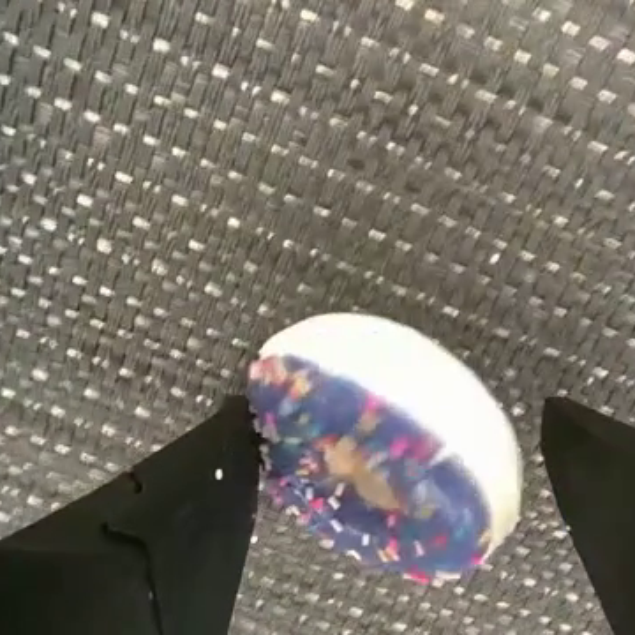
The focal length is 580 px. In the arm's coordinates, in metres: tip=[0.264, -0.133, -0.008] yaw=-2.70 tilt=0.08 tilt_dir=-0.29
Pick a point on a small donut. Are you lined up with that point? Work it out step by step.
Small donut: pixel (383, 459)
Spot straight below the gripper: (408, 423)
Error right in the image: about -0.005 m
Error up in the image: about 0.004 m
Image right, in the arm's axes = (cos(yaw), sin(yaw)) = (cos(-2.70), sin(-2.70)) = (-0.904, -0.427)
Image up, in the arm's axes = (-sin(yaw), cos(yaw)) = (0.427, -0.904)
Move = error right * image right + error up * image up = -0.005 * (-0.904, -0.427) + 0.004 * (0.427, -0.904) = (0.006, -0.001) m
Goal = tip + move = (0.264, -0.133) + (0.006, -0.001) = (0.270, -0.134) m
Distance to move = sqrt(0.006^2 + (-0.001)^2) = 0.006 m
Lined up (within 0.02 m)? 0.006 < 0.02, so yes
